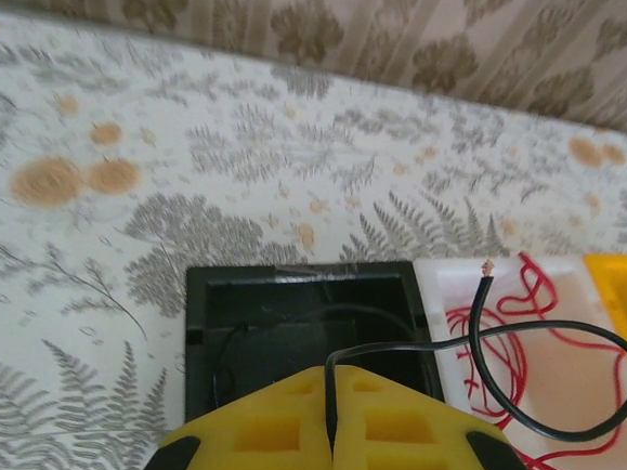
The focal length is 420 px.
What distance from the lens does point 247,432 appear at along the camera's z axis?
72mm

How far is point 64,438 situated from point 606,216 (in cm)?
47.5

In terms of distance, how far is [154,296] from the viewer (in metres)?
0.269

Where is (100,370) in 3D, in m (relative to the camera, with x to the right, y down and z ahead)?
(-0.122, 0.078, 0.242)

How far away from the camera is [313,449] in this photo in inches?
2.38

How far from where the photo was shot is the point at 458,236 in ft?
1.143

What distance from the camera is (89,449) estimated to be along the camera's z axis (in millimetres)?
224

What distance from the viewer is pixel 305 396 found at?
77 mm

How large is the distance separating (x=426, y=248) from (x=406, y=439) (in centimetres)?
27.3

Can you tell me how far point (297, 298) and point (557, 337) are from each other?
0.176 metres

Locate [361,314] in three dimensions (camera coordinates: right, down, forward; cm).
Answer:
(3.0, 5.1, 26.8)

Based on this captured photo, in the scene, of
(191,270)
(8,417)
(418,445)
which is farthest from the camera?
(8,417)

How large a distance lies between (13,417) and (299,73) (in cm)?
33.4

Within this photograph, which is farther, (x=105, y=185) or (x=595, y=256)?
(x=105, y=185)

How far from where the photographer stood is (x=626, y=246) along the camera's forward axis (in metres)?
0.391

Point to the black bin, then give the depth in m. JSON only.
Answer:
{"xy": [299, 279], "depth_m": 0.211}

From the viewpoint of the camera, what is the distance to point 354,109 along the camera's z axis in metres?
0.389

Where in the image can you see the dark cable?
(475, 309)

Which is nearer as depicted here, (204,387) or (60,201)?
(204,387)
